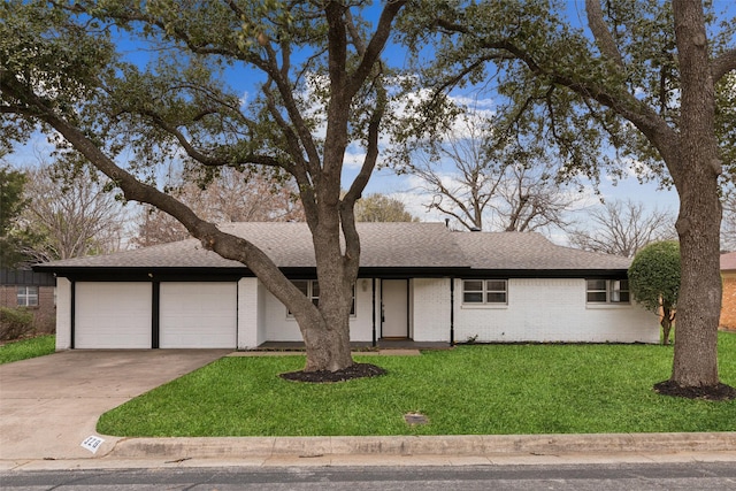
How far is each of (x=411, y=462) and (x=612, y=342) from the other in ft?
41.8

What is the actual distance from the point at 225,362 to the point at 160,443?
637 centimetres

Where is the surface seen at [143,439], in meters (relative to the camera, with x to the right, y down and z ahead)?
(-2.68, 2.32, 6.32)

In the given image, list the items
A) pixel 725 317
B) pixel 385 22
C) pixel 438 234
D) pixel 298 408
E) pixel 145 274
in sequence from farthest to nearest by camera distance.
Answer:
pixel 725 317 → pixel 438 234 → pixel 145 274 → pixel 385 22 → pixel 298 408

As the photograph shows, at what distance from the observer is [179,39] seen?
10047 millimetres

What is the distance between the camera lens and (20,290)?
2723 cm

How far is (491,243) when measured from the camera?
1909 centimetres

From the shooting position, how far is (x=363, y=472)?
554cm

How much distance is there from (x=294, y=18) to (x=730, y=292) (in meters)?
22.7

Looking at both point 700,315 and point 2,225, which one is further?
point 2,225

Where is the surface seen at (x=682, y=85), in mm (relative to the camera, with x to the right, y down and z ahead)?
(5261, -2674, 8859)

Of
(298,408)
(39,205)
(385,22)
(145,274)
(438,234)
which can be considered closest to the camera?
(298,408)

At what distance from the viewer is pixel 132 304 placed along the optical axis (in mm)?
15719

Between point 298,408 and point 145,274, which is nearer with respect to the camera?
point 298,408

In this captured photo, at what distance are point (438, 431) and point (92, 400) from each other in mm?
5771

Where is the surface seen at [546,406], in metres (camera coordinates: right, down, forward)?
(2.61, 2.35, 7.73)

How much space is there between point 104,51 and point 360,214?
31.6m

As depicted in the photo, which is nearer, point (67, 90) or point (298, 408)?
point (298, 408)

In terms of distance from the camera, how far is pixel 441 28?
10781 mm

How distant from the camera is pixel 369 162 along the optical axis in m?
11.5

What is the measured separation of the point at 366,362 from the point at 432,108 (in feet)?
20.5

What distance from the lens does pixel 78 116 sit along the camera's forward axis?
1216 cm

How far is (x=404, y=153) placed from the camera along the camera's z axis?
43.9ft
